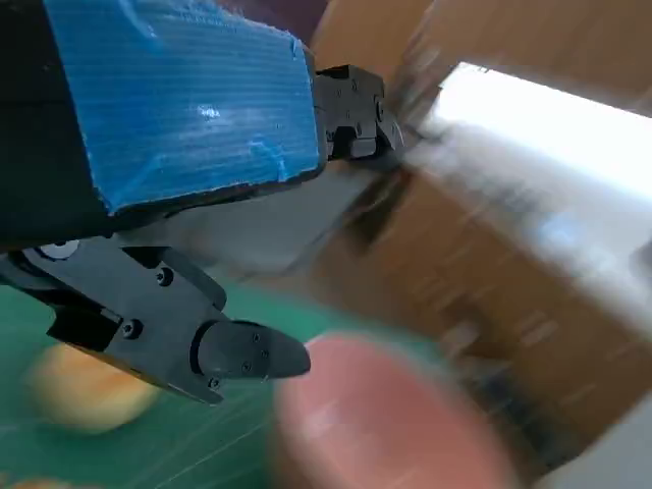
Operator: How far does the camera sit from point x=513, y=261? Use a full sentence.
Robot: The distance from the camera to point x=513, y=261 is 200.7 centimetres.
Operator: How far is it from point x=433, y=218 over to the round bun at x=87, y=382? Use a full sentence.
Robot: Between point x=433, y=218 and the round bun at x=87, y=382, the distance is 243.3 centimetres.
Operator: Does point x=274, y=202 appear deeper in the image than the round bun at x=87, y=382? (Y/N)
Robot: Y
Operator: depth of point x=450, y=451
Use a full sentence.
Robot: In camera coordinates, point x=450, y=451 has a depth of 36.1 centimetres.
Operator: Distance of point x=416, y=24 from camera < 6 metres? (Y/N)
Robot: Y
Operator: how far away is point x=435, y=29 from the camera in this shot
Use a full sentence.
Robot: The camera sees point x=435, y=29 at a depth of 303.7 centimetres.
